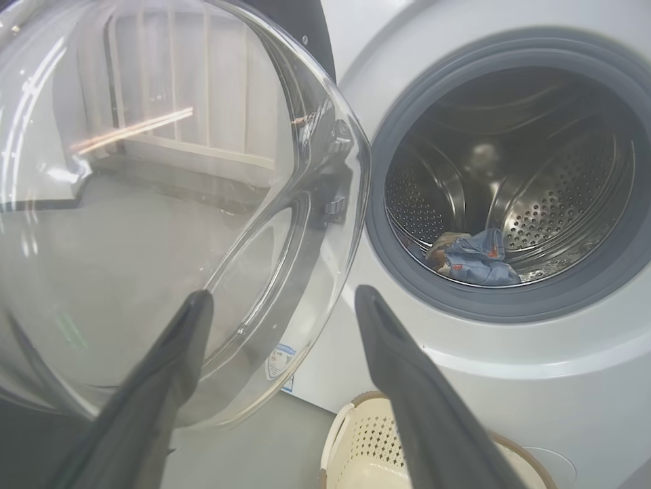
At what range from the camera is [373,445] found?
587 millimetres

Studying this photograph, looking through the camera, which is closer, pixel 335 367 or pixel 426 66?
pixel 426 66

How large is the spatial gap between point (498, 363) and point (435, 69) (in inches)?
16.01

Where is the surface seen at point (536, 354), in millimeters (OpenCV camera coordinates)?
(287, 150, 468)

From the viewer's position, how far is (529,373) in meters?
0.47

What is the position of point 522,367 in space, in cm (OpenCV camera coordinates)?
(27.5, 17.3, 47.7)

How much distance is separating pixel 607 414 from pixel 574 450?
0.262ft

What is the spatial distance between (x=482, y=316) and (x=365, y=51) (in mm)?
383

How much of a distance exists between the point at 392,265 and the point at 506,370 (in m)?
0.22

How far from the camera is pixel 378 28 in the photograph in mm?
402

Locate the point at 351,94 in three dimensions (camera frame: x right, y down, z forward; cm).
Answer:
(3.3, -19.6, 44.5)

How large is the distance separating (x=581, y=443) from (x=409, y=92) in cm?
53.1

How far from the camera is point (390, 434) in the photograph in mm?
578

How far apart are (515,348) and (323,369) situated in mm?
313

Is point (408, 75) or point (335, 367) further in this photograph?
point (335, 367)

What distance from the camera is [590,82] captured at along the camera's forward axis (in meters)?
0.36

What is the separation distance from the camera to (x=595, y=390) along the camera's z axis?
0.44m

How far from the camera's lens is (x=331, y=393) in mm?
622

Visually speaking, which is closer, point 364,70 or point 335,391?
point 364,70

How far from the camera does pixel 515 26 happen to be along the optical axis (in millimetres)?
366

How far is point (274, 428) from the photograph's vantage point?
589 millimetres
